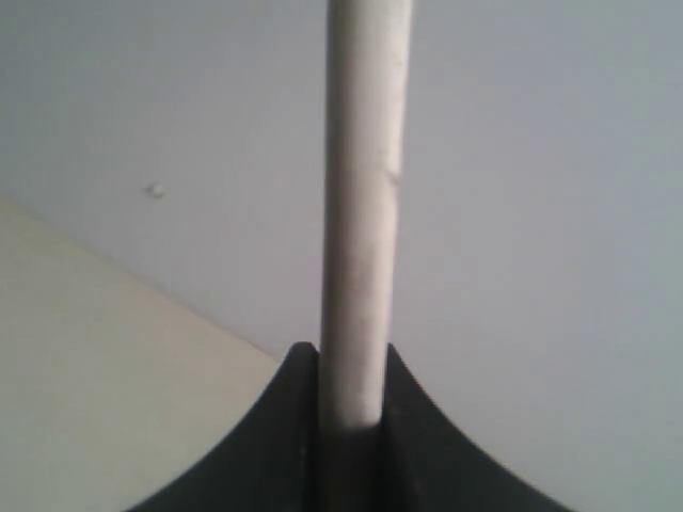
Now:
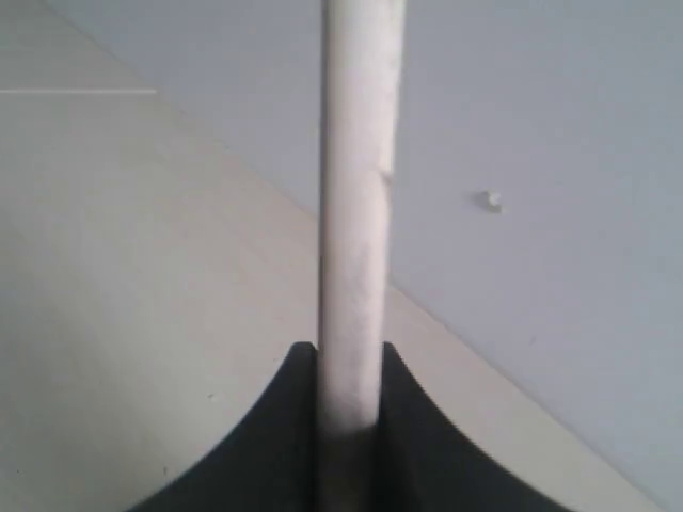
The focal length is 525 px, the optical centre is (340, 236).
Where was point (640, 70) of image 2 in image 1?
[237, 115]
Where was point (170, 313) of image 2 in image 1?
out of view
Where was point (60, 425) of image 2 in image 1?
out of view
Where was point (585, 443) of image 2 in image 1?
[258, 343]
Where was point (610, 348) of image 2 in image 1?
[258, 282]
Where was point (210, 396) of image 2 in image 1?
out of view
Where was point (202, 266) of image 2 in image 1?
out of view
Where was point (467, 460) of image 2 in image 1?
on the gripper
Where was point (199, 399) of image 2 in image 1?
out of view
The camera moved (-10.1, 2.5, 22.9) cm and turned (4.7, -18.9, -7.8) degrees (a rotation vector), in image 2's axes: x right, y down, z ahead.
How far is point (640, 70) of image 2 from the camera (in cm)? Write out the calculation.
Match in image 1: (237, 115)
Lens distortion: small
Without the rotation = (237, 115) rotated by (-4.7, 18.9, 7.8) degrees = (426, 160)
Parallax in x = 426 - 640 = -214 px
Pixels from centre = 426 - 340 = 86 px
Depth = (focal length · move right - pixels from centre · move ahead) / parallax = (525 · (-10.1) - 86 · 22.9) / (-214) = (-5302.5 - 1969.4) / (-214) = -7271.9 / (-214) = 34.0 cm
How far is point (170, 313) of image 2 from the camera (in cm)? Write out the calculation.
Match in image 1: out of view, so can't triangulate
Depth by eye ≈ 39.4 cm
